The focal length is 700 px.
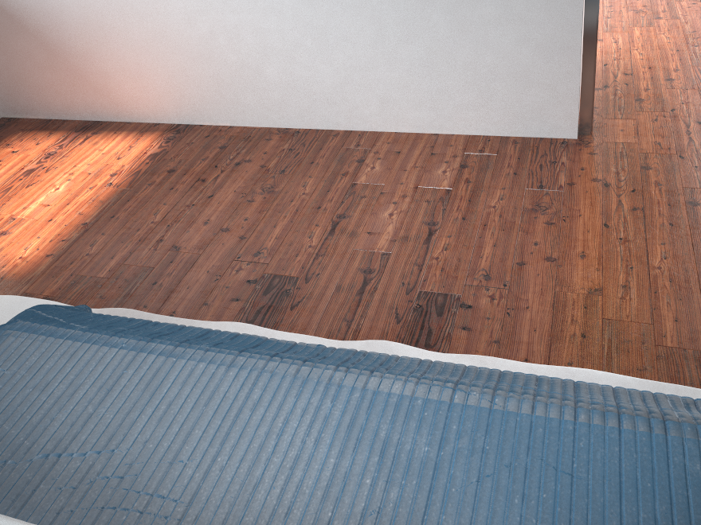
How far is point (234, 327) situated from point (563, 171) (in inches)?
53.7

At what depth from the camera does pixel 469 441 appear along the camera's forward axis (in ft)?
4.57

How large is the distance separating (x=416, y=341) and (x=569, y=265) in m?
0.57

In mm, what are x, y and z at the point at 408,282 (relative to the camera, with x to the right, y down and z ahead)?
(183, 61, 2236)

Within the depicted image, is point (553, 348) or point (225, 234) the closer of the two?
point (553, 348)

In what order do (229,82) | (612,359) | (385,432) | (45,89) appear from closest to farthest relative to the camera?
1. (385,432)
2. (612,359)
3. (229,82)
4. (45,89)

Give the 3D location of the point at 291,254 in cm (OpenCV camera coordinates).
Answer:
(-20, -3, 243)

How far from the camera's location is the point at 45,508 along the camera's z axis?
1398mm

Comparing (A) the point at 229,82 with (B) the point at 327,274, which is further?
(A) the point at 229,82

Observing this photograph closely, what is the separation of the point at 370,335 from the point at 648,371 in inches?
29.4

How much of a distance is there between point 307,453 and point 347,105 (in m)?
1.92

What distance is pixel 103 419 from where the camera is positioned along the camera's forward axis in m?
1.55

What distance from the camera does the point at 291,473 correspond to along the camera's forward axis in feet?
4.56

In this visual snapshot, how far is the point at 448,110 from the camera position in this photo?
289 cm

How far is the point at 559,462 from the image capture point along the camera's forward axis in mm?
1335

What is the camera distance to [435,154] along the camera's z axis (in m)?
2.84

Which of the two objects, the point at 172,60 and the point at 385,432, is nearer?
the point at 385,432

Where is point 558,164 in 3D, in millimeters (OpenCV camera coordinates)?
(806, -380, 2669)

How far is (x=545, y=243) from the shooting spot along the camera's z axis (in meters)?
2.30

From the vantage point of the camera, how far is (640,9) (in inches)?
152

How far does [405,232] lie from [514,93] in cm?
81

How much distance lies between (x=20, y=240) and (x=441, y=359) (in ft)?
5.69

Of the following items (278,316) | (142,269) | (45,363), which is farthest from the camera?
(142,269)
